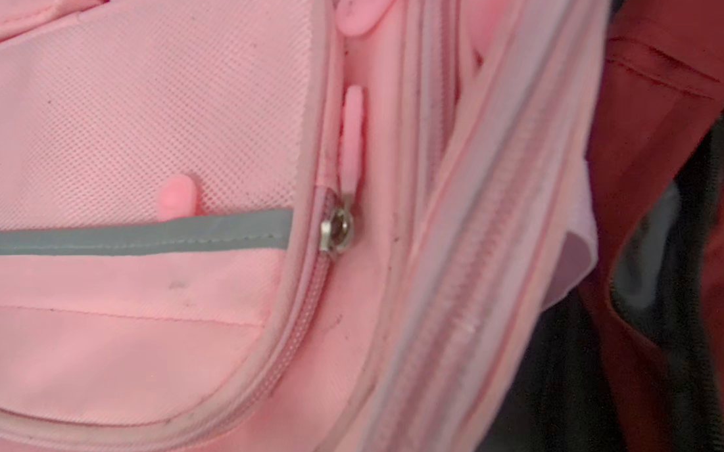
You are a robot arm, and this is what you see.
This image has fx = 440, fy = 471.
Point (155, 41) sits 13.7 cm from the camera.
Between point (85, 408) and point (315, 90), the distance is 9.8 cm.
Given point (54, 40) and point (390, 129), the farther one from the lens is point (54, 40).
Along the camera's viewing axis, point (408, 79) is 10.3 cm out.
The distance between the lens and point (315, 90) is 11.0 cm.
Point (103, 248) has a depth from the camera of 11.8 cm.
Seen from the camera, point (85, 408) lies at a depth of 10.4 cm.
